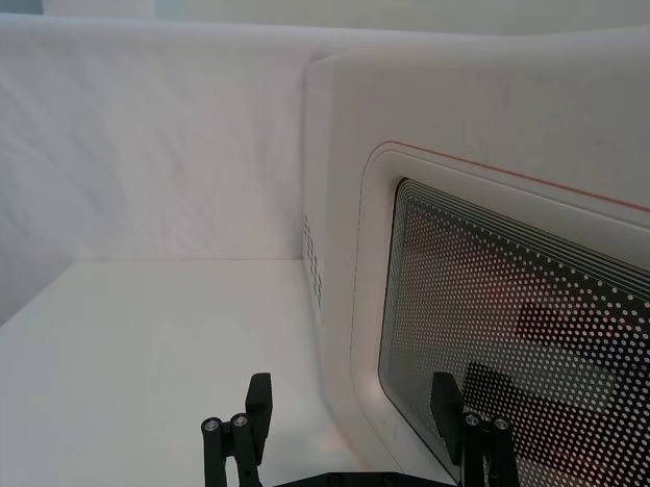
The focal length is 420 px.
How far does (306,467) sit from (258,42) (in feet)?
1.422

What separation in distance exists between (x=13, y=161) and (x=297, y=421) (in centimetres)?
46.5

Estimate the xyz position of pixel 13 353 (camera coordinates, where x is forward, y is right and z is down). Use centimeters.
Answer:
(37.2, -28.2, 9.9)

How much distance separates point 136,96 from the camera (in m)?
0.484

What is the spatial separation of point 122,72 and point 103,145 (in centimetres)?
9.1

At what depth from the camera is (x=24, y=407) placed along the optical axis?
0.317 m

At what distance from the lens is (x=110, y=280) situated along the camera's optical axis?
1.654 ft

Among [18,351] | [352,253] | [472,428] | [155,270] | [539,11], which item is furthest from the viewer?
[539,11]

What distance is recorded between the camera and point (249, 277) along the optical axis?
531mm

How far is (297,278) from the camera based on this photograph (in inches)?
20.99

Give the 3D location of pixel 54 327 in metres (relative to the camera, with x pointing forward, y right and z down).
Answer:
(0.411, -0.270, 0.084)

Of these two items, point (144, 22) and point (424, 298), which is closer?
point (424, 298)

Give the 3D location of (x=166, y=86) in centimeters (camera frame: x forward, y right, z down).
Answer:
(48.3, -18.6, -18.4)

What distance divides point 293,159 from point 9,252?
392 mm

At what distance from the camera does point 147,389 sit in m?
0.341

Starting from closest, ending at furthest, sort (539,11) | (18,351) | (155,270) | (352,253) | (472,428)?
(472,428) → (352,253) → (18,351) → (155,270) → (539,11)

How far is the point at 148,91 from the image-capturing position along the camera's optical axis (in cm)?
48.3

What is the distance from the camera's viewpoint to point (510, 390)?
0.159 meters

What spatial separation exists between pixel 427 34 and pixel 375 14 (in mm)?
109

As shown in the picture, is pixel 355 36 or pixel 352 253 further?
pixel 355 36

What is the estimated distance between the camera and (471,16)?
58.4cm

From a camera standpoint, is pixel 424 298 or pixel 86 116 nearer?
pixel 424 298

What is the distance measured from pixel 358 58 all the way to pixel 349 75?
0.035 ft
